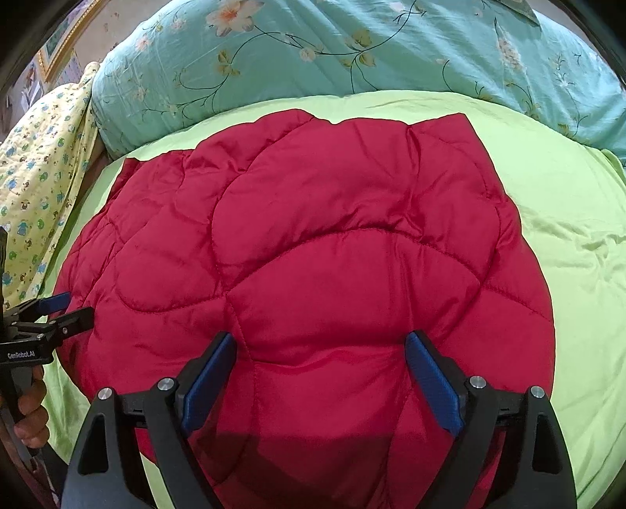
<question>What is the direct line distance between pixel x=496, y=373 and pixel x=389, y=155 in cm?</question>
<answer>distance from pixel x=496, y=373 to pixel x=389, y=155 is roughly 13.2 centimeters</answer>
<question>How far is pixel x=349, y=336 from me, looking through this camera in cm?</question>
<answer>Looking through the camera, pixel x=349, y=336 is about 10.2 centimeters away.</answer>
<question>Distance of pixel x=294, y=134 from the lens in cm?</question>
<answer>The depth of pixel x=294, y=134 is 16.5 centimeters.</answer>
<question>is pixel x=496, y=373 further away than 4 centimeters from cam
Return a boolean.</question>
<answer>True</answer>
